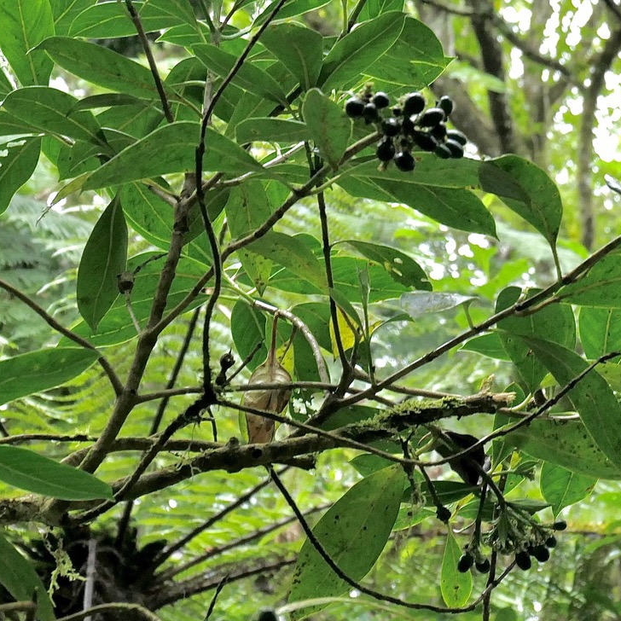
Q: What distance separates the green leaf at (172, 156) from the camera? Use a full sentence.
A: The green leaf at (172, 156) sits 31.3 inches from the camera.
